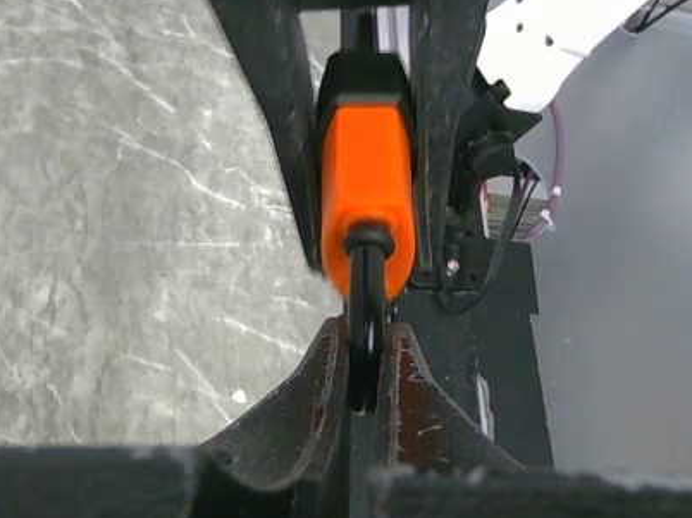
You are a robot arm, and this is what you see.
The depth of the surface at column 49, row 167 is 0.516 m.
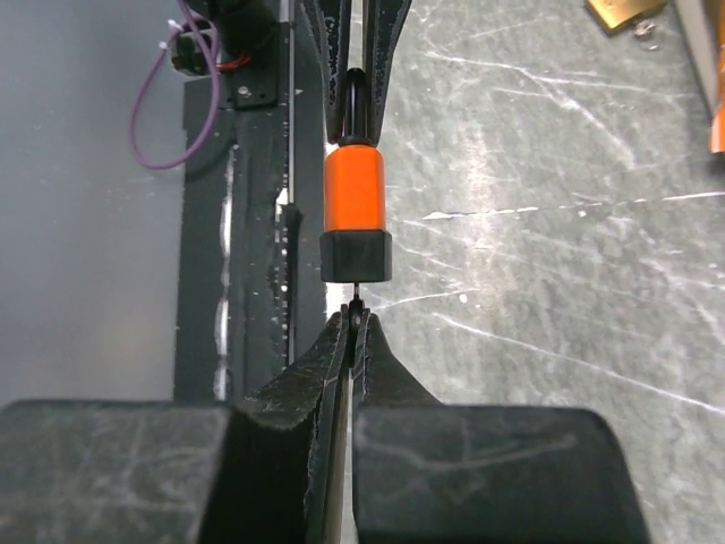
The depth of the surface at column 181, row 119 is 0.516 m.
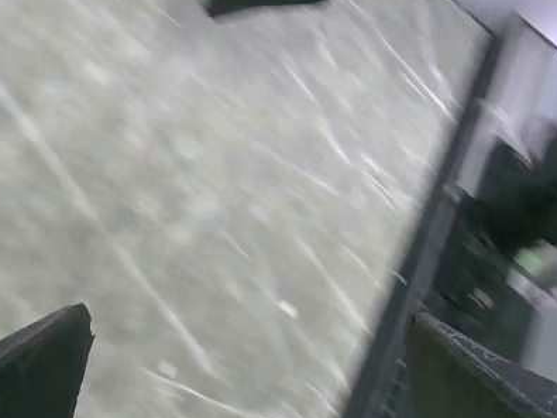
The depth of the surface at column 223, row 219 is 0.435 m.
